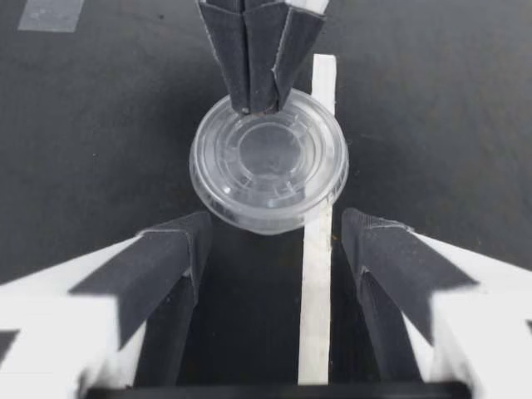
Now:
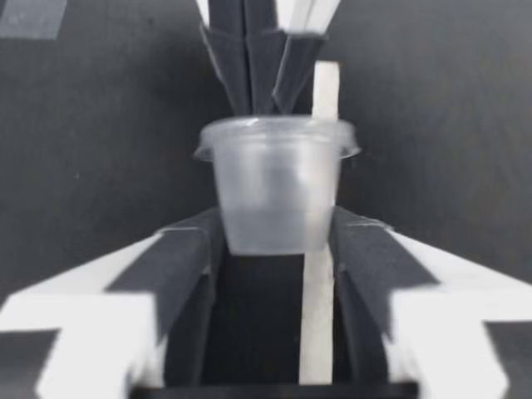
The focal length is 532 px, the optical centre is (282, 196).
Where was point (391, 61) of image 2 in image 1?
[386, 53]
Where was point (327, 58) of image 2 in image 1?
[324, 51]
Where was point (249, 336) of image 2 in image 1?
[252, 300]
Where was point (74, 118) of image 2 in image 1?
[90, 103]
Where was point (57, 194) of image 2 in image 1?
[74, 171]
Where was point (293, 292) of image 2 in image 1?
[293, 261]
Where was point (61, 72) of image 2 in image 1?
[79, 62]
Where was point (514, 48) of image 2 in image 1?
[501, 42]
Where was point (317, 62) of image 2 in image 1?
[314, 54]
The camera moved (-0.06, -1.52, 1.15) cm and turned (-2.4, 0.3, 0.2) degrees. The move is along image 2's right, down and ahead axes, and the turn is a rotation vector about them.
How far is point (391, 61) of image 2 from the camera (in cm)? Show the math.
In image 1: (386, 53)
Lens distortion: small
Without the rotation = (386, 53) rotated by (2.4, -0.3, -0.2) degrees = (384, 29)
Disparity in y = 29 - 61 = -32 px
Pixels from centre = 29 - 196 = -167 px
Depth = (focal length · move down - pixels from centre · move ahead) / disparity = (532 · (-1.52) - (-167) · 1.15) / (-32) = (-808.64 - (-192.05)) / (-32) = -616.59 / (-32) = 19.3 cm
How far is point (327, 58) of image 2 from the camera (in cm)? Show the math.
In image 1: (324, 51)
Lens distortion: small
Without the rotation = (324, 51) rotated by (2.4, -0.3, -0.2) degrees = (321, 27)
Disparity in y = 27 - 58 = -31 px
Pixels from centre = 27 - 196 = -169 px
Depth = (focal length · move down - pixels from centre · move ahead) / disparity = (532 · (-1.52) - (-169) · 1.15) / (-31) = (-808.64 - (-194.35)) / (-31) = -614.29 / (-31) = 19.8 cm
